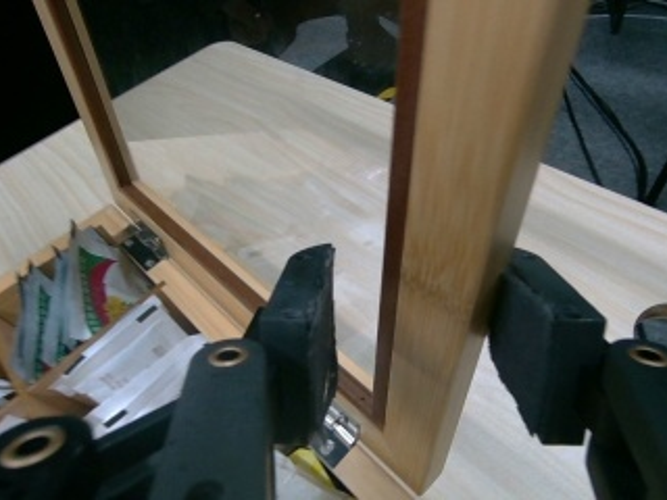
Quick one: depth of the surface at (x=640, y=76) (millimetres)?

1331 millimetres

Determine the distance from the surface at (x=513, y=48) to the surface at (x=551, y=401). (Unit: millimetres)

55 millimetres

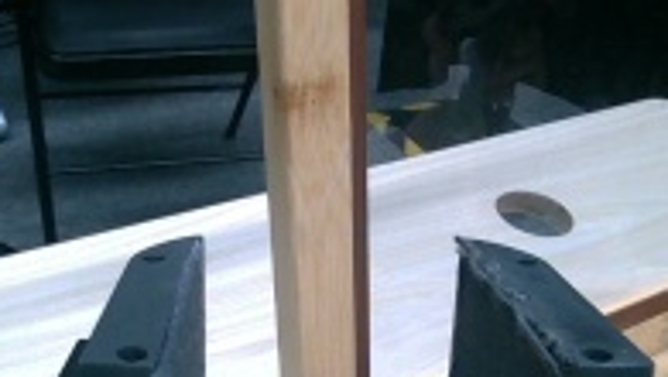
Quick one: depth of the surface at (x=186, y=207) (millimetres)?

1509 millimetres

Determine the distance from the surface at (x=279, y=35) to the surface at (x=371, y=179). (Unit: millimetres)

48 millimetres

